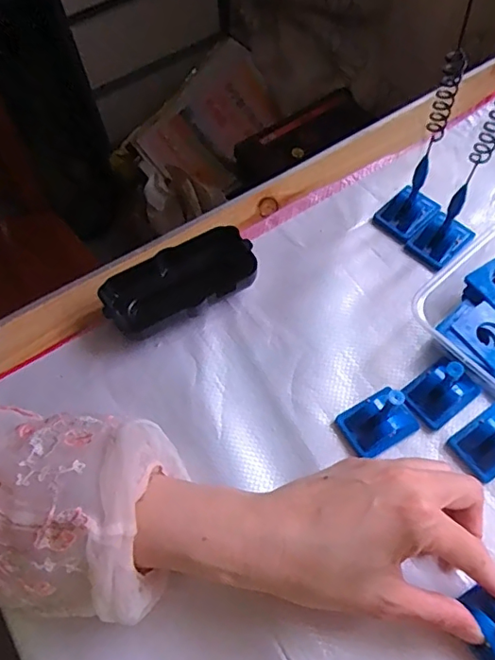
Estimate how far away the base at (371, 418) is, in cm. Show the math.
Opposite edges: (338, 434), (404, 395)
True size ≈ 4.8 cm
Apparent size = √((404 − 338)² + (434 − 395)²) = 77 px
Focal length ≈ 530 px
Distance = focal length × true size / apparent size = 530 × 4.8 / 77 = 33.0 cm
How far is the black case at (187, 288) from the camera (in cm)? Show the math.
Opposite edges: (105, 315), (252, 244)
True size ≈ 11.8 cm
Apparent size = √((252 − 105)² + (315 − 244)²) = 163 px
Distance = focal length × true size / apparent size = 530 × 11.8 / 163 = 38.4 cm
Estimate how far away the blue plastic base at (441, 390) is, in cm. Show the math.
Opposite edges: (412, 412), (466, 369)
True size ≈ 4.5 cm
Apparent size = √((466 − 412)² + (412 − 369)²) = 69 px
Distance = focal length × true size / apparent size = 530 × 4.5 / 69 = 34.6 cm
